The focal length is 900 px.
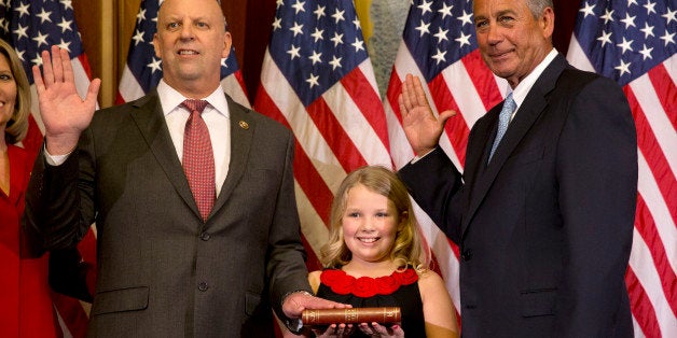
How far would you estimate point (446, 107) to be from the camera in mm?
3834

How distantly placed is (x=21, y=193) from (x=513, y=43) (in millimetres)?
1745

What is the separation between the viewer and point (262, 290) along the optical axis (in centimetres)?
290

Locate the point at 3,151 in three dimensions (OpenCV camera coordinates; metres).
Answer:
(-1.20, -0.06, 3.22)

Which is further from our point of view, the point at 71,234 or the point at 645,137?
the point at 645,137

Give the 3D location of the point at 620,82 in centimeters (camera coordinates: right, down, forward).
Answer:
(116, -36, 369)

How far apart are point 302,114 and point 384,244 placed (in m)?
0.89

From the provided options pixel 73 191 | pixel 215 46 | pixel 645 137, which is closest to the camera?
pixel 73 191

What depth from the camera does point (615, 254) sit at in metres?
2.17

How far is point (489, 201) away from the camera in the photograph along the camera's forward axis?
8.02ft

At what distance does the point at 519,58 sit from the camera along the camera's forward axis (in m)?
2.60

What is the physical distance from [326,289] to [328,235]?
0.57 metres

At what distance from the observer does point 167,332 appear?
2.71 metres

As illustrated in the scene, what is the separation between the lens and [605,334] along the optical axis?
7.03 ft

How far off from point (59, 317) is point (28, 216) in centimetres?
125

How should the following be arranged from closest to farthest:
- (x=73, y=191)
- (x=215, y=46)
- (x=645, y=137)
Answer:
(x=73, y=191), (x=215, y=46), (x=645, y=137)

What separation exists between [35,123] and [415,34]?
1.69 meters

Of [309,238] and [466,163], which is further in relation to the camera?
[309,238]

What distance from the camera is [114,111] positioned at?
2.98 meters

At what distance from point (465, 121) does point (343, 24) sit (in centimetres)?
70

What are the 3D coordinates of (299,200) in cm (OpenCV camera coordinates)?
(-17, 14, 384)

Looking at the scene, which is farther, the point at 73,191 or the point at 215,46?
the point at 215,46

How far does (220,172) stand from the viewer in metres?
2.90
